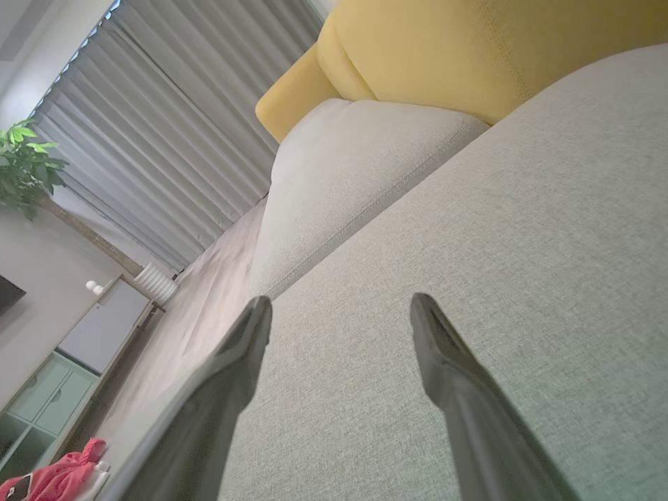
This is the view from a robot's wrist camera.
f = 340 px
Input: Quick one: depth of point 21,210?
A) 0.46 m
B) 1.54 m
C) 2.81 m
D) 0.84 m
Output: C
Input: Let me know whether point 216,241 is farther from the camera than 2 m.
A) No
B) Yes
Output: B
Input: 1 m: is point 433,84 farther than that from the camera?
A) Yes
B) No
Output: B
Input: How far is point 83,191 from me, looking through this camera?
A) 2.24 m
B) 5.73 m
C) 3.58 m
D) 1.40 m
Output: C
